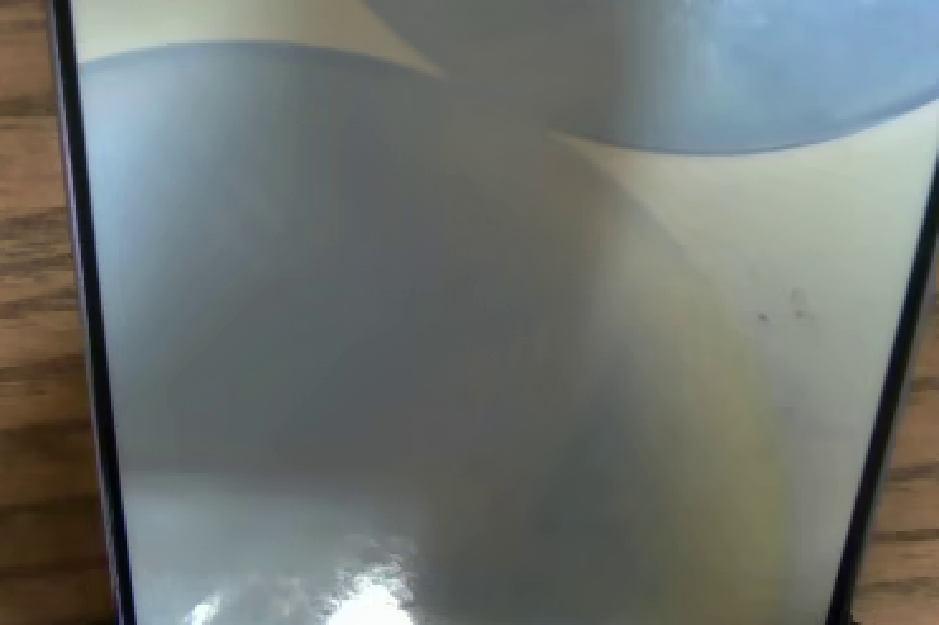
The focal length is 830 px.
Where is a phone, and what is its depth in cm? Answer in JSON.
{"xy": [515, 173], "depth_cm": 6.6}
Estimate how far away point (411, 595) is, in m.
0.080
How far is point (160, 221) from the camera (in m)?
0.068
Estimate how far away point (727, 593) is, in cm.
8.0
